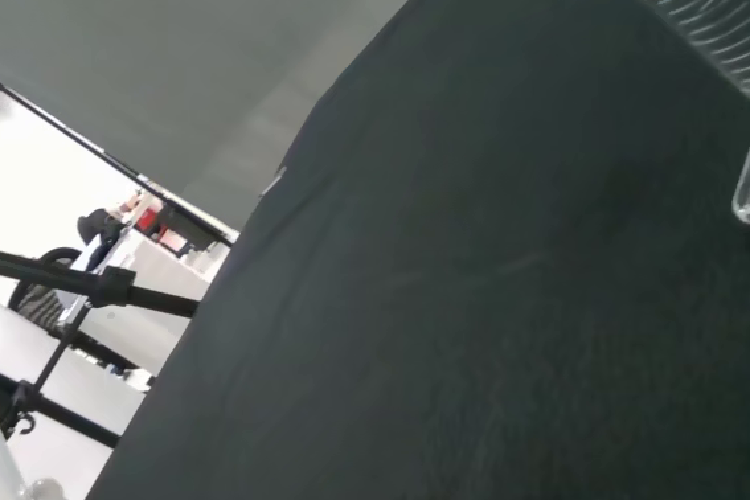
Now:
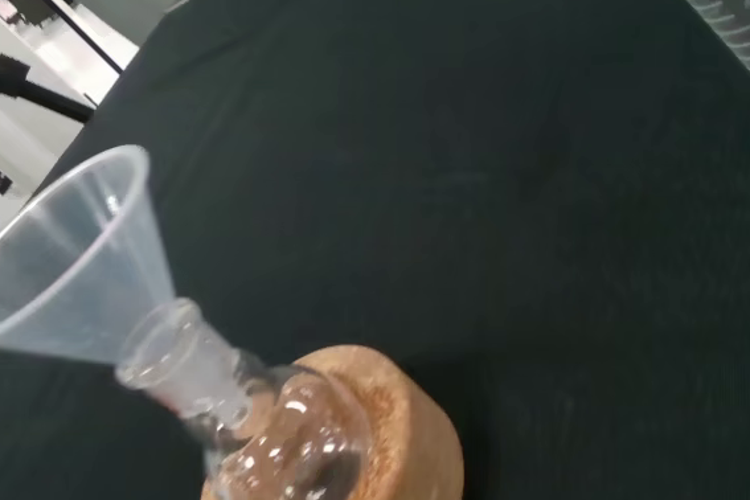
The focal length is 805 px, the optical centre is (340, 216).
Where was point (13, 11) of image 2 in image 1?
[183, 243]
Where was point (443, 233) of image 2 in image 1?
[501, 339]
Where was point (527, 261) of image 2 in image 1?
[604, 350]
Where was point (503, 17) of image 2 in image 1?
[554, 79]
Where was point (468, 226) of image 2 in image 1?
[530, 323]
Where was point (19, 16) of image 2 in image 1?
[189, 246]
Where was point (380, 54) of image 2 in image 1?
[435, 162]
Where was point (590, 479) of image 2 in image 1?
out of view
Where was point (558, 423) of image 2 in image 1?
out of view
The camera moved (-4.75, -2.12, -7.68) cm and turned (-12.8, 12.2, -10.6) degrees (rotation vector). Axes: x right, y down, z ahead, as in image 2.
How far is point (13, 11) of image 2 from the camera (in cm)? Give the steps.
Same point in image 1: (183, 243)
Lens distortion: small
Corrected for the turn = (183, 243) rotated by (12.8, -12.2, 10.6) degrees = (4, 8)
Parallax in x = 4 - 13 = -9 px, too small to triangulate
Estimated depth ≈ 506.4 cm
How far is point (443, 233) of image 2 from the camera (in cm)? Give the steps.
Same point in image 1: (501, 339)
Lens distortion: small
Corrected for the turn = (501, 339) rotated by (12.8, -12.2, 10.6) degrees = (319, 169)
Parallax in x = 319 - 443 = -124 px
Pixels from centre = 319 - 340 = -21 px
Depth = (focal length × move right - pixels from centre × move ahead) / parallax = (805 × (-4.75) - (-21) × (-7.68)) / (-124) = (-3823.75 - 161.28) / (-124) = -3985.03 / (-124) = 32.1 cm
